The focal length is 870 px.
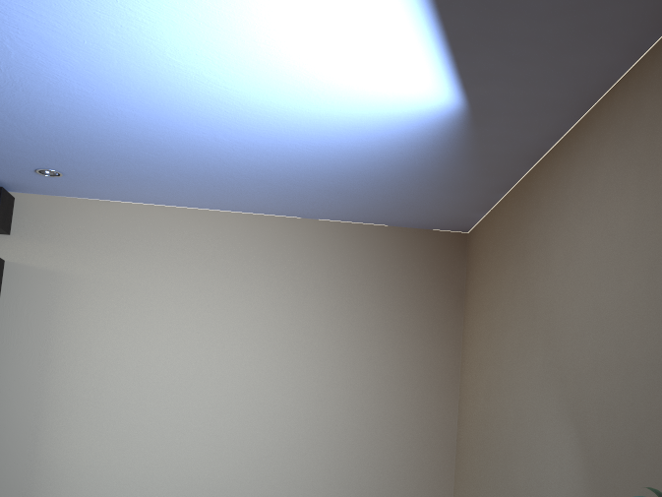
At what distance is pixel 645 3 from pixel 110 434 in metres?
5.52

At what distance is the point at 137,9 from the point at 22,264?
410 centimetres

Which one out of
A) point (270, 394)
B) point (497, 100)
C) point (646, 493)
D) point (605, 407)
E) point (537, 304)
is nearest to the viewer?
point (646, 493)

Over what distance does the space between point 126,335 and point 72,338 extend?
0.47 metres

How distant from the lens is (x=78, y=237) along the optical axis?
7.76 meters

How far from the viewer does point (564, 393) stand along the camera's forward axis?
4902mm

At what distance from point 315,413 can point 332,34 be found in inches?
161

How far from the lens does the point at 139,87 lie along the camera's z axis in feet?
17.0

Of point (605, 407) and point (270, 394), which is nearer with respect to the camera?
point (605, 407)

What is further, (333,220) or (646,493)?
(333,220)

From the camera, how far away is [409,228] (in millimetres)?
7974

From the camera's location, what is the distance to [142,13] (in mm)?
4255

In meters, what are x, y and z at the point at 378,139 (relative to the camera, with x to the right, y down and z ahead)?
(0.31, -0.70, 5.74)

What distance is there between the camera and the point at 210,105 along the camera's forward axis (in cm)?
538

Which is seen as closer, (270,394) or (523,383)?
(523,383)

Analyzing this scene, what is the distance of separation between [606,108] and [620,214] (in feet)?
2.23

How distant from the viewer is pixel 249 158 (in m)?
6.35

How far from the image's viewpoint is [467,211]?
728 centimetres

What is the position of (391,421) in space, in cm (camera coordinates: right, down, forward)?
(53, 152, 760)

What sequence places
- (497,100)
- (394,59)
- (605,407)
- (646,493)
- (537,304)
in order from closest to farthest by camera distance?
(646,493), (605,407), (394,59), (497,100), (537,304)

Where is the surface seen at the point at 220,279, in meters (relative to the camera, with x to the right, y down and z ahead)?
(-0.98, 0.28, 7.76)

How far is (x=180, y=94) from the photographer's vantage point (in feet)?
17.2

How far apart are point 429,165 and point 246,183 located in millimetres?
1572
